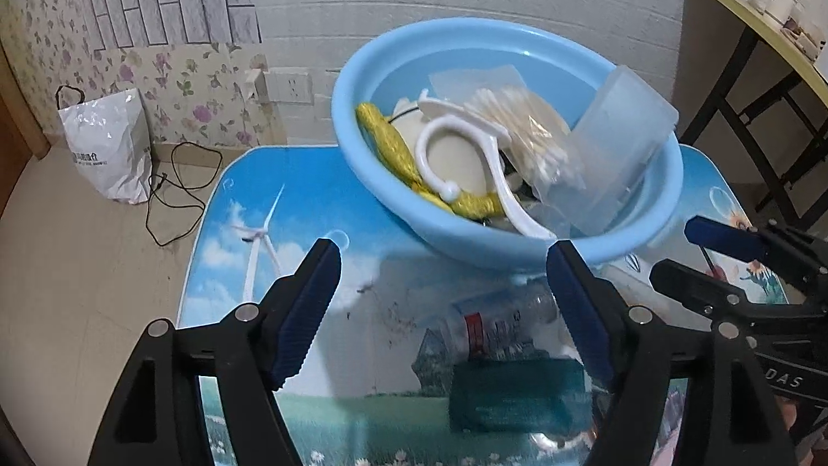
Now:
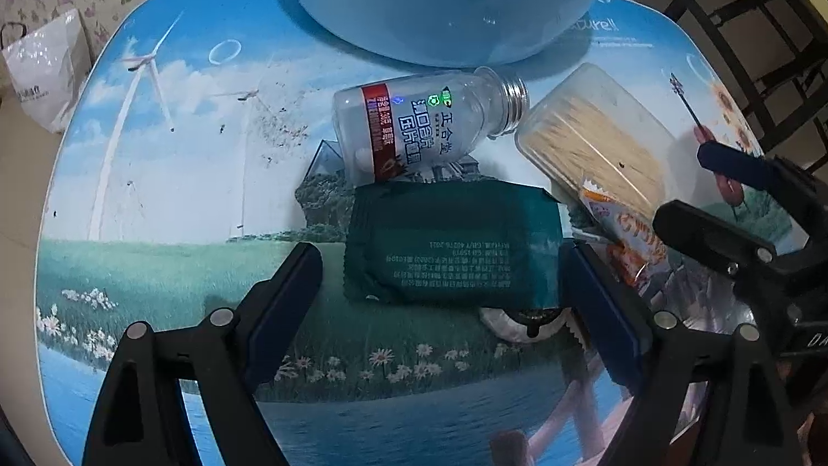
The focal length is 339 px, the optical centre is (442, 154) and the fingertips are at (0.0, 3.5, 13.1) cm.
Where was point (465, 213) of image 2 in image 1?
[524, 380]
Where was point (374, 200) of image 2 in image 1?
[466, 372]
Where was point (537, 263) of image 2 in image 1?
[566, 407]
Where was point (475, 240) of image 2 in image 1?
[529, 396]
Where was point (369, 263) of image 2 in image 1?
[465, 411]
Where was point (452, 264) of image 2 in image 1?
[515, 410]
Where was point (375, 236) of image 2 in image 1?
[468, 395]
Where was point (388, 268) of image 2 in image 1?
[477, 414]
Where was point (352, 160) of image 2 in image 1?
[455, 352]
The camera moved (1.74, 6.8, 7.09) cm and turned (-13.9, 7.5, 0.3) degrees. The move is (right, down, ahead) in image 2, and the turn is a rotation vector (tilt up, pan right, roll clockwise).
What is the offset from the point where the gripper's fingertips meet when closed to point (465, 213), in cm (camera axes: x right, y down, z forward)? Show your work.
In image 1: (524, 380)
Lens distortion: too large to triangulate
Estimated depth ≈ 12.3 cm
Right of the camera = (x − centre x) × depth ÷ focal length = (465 − 442) × 12.3 ÷ 339 = 0.8 cm
Down from the camera = (y − centre y) × depth ÷ focal length = (213 − 154) × 12.3 ÷ 339 = 2.1 cm
From the fingertips = (right, down, depth) − fingertips = (0.8, 2.1, 12.3) − (0.0, 3.5, 13.1) = (0.8, -1.4, -0.8) cm
Is that point where the fingertips would close? maybe
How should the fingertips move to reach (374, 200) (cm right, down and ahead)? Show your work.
In image 1: (466, 372)
Lens distortion: too large to triangulate
Estimated depth ≈ 12.9 cm
Right of the camera = (x − centre x) × depth ÷ focal length = (374 − 442) × 12.9 ÷ 339 = -2.6 cm
Down from the camera = (y − centre y) × depth ÷ focal length = (200 − 154) × 12.9 ÷ 339 = 1.8 cm
From the fingertips = (right, down, depth) − fingertips = (-2.6, 1.8, 12.9) − (0.0, 3.5, 13.1) = (-2.6, -1.7, -0.2) cm
Is that point where the fingertips would close? maybe
